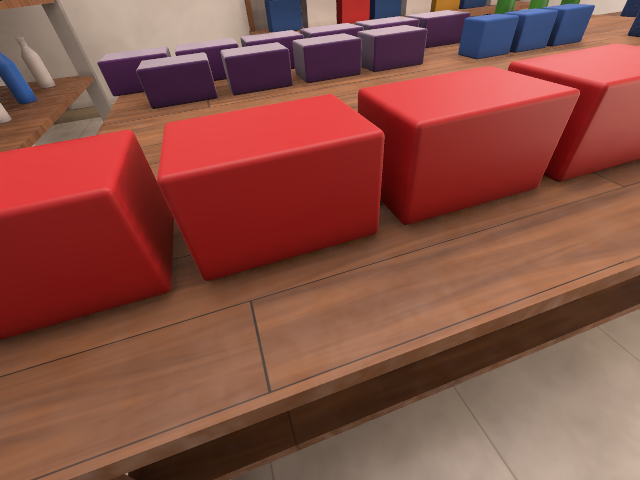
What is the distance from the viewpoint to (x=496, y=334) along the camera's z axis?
2.144ft

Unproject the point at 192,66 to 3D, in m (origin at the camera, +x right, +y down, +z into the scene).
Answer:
(-0.408, -0.555, 0.984)

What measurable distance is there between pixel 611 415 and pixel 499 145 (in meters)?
0.78

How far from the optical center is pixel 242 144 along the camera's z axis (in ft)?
1.18

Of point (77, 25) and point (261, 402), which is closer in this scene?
point (261, 402)

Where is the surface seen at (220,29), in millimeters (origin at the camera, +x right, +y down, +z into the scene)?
(-886, -1874, 2739)

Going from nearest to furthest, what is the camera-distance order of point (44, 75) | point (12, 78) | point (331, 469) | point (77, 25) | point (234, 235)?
point (234, 235) → point (331, 469) → point (12, 78) → point (44, 75) → point (77, 25)

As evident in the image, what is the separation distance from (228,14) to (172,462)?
3249 millimetres

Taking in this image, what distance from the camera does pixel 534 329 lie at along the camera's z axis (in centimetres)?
65.6

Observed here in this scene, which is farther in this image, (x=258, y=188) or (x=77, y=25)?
(x=77, y=25)

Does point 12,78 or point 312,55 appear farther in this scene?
point 12,78

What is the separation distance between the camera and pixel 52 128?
8.738 ft

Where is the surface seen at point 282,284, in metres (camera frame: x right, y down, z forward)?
(-0.049, 0.058, 0.404)

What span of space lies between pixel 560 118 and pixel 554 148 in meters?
0.05

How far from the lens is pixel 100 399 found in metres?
0.31

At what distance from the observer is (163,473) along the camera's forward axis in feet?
1.67

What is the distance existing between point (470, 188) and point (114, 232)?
47.4cm

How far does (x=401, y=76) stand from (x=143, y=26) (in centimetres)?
256.8

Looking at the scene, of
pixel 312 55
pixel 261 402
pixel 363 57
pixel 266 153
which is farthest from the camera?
pixel 363 57

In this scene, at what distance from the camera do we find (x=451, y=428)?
2.448 ft

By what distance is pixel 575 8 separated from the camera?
1230 mm

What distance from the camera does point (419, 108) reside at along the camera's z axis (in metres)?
0.41

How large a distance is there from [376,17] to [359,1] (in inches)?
8.21
